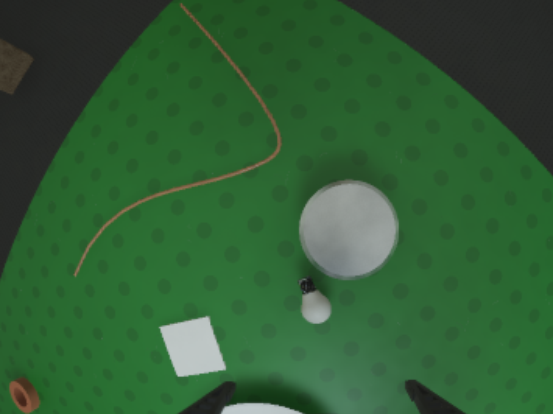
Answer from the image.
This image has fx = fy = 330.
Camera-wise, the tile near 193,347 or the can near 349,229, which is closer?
The can is closest.
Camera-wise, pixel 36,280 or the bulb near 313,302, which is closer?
The bulb near 313,302 is closest.
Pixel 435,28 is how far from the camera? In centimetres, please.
Roughly 117.6 cm.
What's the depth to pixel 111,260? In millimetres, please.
About 334 mm.
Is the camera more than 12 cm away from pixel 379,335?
yes
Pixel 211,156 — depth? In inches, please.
Roughly 12.8 in.
